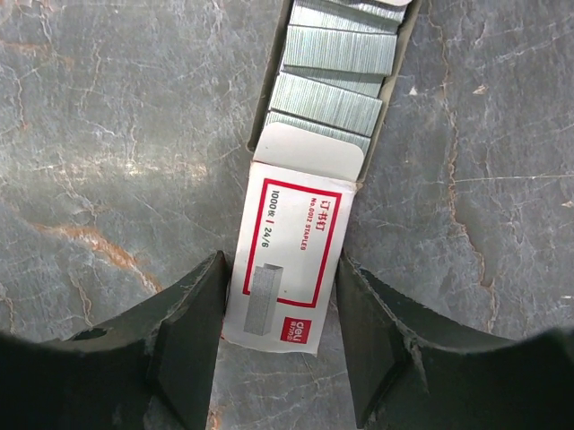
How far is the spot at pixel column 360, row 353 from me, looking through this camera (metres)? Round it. It's roughly 0.10m from the lens.
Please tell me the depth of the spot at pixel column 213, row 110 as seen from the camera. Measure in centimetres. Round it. Approximately 14cm.
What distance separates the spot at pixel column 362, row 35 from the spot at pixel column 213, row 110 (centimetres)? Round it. Somewhere around 6cm.
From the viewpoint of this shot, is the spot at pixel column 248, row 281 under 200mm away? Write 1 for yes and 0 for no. 1
